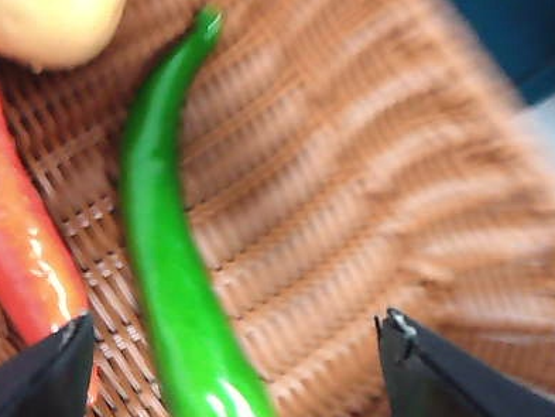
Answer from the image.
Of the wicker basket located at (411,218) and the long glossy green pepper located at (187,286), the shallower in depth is the long glossy green pepper.
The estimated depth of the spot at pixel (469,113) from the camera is 216 millimetres.
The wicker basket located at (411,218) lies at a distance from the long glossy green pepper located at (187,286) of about 96 millimetres.
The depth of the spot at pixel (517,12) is 275 millimetres.
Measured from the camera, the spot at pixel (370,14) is 221 millimetres away.
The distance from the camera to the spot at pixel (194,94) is 241 millimetres.
